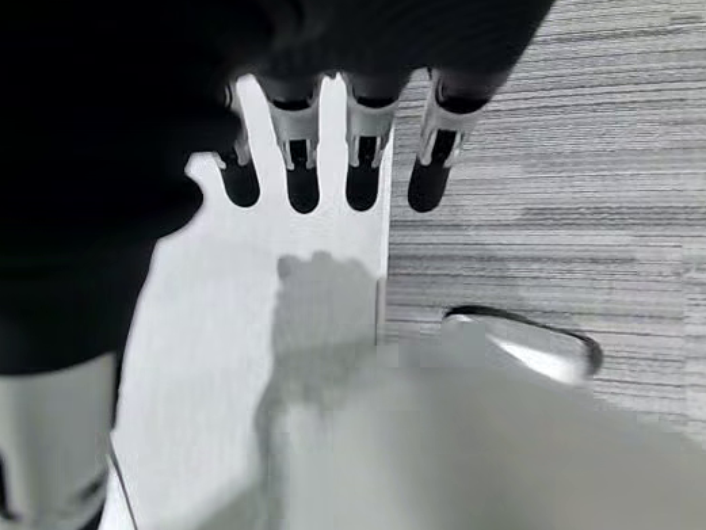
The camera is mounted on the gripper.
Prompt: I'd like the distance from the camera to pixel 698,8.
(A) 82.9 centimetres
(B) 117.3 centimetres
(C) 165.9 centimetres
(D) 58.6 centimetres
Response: D

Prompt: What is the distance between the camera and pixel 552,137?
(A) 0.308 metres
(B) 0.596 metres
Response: B

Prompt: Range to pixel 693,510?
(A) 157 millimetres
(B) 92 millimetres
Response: A

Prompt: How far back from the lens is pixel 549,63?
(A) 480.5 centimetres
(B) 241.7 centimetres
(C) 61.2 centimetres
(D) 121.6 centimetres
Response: C

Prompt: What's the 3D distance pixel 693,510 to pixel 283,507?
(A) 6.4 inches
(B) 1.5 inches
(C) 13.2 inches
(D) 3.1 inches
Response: A

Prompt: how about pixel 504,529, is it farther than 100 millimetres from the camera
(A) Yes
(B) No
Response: A

